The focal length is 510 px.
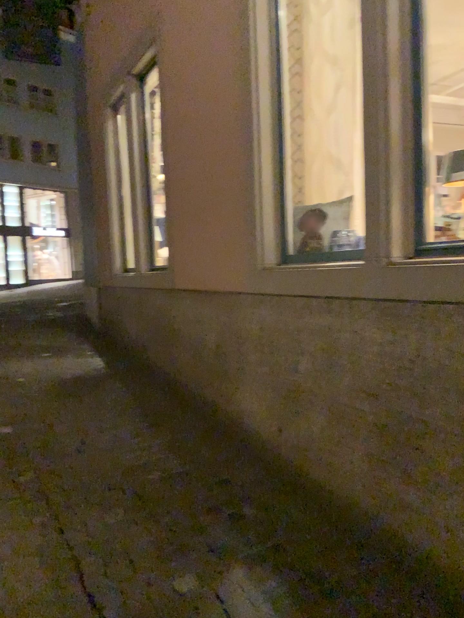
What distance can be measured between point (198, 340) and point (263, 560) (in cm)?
198

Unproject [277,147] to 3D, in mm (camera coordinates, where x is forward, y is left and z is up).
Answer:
(3109, -284, 937)

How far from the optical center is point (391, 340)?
2111 millimetres

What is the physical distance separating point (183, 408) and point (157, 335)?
0.99 meters

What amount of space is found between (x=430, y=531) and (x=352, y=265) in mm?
1131

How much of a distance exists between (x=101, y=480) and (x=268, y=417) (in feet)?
3.26

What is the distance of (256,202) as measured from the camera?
10.3 ft

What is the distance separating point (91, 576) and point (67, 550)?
0.23 meters

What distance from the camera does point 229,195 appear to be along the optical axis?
3.42 meters

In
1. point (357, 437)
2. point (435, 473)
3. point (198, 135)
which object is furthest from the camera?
point (198, 135)

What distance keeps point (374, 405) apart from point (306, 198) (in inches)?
58.1

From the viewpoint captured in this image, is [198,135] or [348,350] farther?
[198,135]

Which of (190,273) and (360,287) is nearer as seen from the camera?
(360,287)

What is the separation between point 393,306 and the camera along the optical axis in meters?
2.10

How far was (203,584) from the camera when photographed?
201 centimetres

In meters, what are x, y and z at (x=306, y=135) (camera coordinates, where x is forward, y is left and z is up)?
(3.12, -0.46, 1.01)

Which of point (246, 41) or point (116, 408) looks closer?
point (246, 41)

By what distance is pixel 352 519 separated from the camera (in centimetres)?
235

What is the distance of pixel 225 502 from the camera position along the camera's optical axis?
2602 millimetres

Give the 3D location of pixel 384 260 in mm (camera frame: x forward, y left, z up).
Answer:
(2158, -643, 174)

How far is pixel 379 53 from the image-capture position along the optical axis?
6.99ft

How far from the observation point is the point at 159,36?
4.45 meters

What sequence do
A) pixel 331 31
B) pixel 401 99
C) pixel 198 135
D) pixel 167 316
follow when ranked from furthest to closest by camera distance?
pixel 167 316 > pixel 198 135 > pixel 331 31 > pixel 401 99
